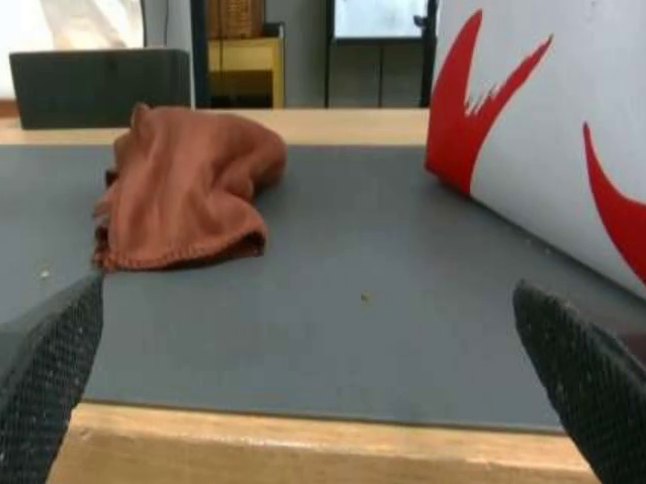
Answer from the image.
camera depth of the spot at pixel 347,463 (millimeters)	159
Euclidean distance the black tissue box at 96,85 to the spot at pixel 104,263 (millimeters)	455
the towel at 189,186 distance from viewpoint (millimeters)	285
